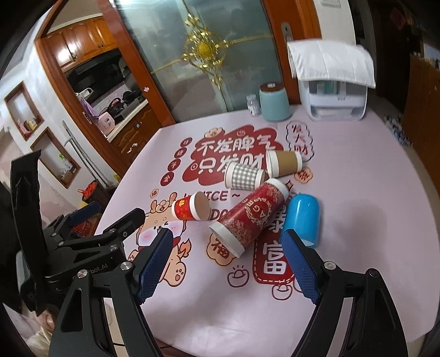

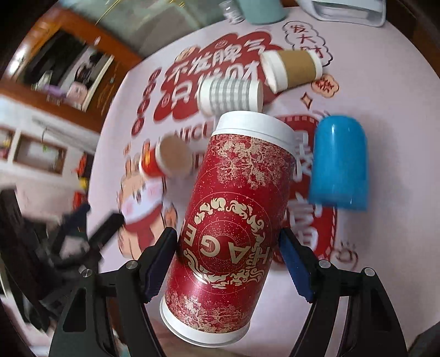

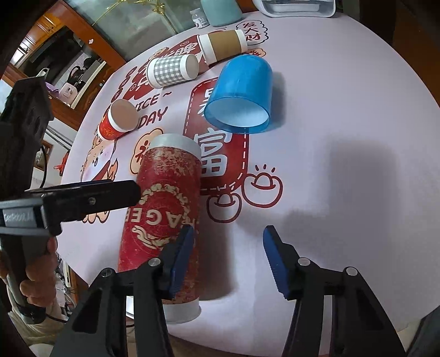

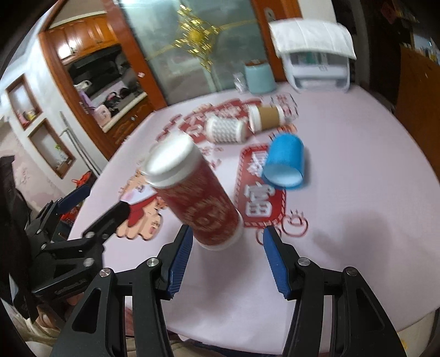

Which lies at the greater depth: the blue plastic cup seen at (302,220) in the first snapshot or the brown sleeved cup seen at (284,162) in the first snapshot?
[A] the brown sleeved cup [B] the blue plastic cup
A
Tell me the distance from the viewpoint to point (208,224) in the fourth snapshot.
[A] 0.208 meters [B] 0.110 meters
A
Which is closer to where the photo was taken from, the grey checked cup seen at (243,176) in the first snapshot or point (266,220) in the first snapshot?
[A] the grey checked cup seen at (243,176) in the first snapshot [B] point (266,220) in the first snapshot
B
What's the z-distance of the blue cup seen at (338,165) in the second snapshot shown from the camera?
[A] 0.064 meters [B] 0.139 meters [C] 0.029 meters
B
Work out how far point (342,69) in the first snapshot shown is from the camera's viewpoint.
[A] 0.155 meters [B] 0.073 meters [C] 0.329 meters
C
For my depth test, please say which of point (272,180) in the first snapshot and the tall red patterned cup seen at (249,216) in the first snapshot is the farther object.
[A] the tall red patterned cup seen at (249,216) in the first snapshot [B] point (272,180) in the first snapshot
B
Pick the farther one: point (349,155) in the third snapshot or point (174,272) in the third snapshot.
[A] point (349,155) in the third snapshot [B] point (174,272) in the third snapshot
A
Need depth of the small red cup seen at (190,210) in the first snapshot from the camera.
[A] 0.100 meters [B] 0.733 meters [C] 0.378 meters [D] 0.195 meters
C
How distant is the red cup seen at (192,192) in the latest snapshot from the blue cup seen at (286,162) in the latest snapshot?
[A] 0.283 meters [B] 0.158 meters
B
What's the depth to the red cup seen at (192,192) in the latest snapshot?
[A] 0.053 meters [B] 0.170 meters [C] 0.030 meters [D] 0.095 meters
B
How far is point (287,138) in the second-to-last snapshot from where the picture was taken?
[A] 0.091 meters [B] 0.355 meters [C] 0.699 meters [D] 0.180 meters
D
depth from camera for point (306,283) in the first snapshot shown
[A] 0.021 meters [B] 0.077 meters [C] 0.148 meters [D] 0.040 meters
B
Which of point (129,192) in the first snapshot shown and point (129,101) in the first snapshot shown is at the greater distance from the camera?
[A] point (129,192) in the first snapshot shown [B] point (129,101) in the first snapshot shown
B
